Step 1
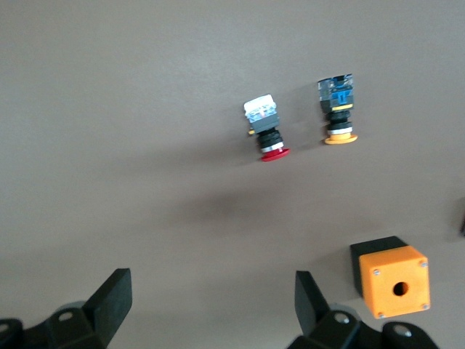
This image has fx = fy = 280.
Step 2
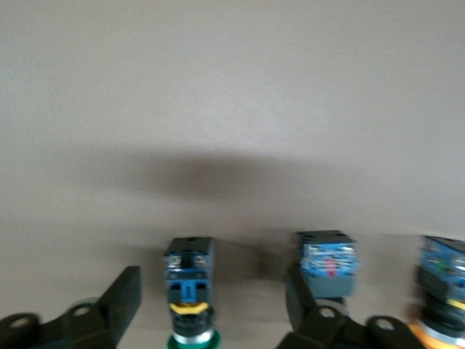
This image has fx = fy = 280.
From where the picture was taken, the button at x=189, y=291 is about 18.4 centimeters away.
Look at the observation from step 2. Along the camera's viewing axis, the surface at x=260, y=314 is 22.3 centimeters out.
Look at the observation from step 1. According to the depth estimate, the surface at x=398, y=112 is 36.7 centimeters from the camera.
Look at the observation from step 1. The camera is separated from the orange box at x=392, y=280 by 35.5 centimeters.
